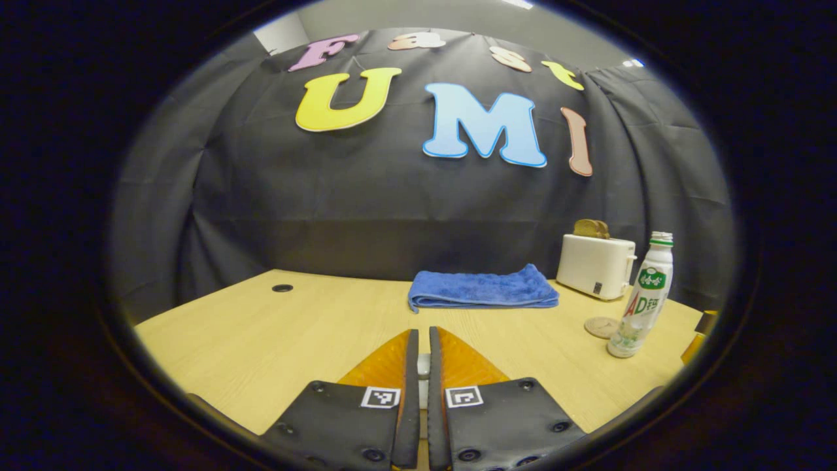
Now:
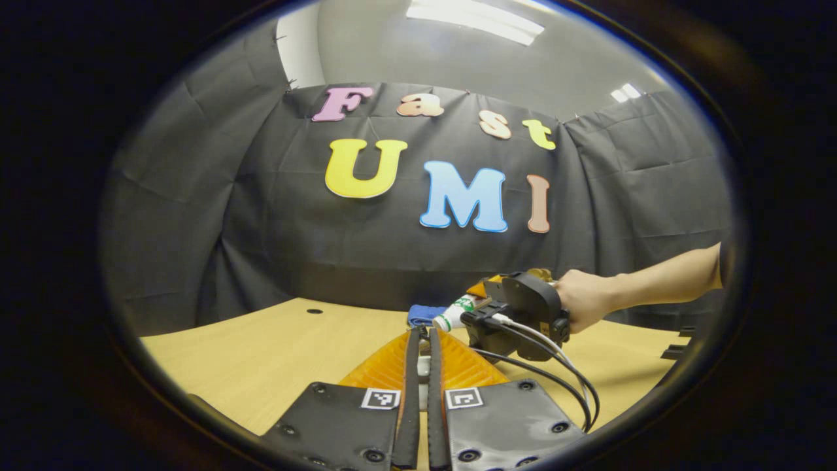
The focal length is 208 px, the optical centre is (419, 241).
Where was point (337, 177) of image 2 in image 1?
[311, 112]
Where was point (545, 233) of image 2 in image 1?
[588, 177]
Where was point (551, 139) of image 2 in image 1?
[577, 81]
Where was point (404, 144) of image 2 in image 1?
[397, 70]
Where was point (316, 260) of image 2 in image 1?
[286, 217]
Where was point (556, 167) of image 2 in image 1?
[588, 108]
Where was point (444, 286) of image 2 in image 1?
[463, 243]
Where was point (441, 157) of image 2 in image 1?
[448, 81]
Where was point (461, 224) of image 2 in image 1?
[484, 153]
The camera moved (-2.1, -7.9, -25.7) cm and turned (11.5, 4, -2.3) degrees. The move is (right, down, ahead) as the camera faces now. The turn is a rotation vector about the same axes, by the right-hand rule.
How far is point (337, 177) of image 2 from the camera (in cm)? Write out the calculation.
Match in image 1: (311, 112)
Lens distortion: too large to triangulate
Depth ≈ 81.8 cm
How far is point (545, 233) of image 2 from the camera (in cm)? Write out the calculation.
Match in image 1: (588, 177)
Lens distortion: too large to triangulate
Depth ≈ 88.1 cm
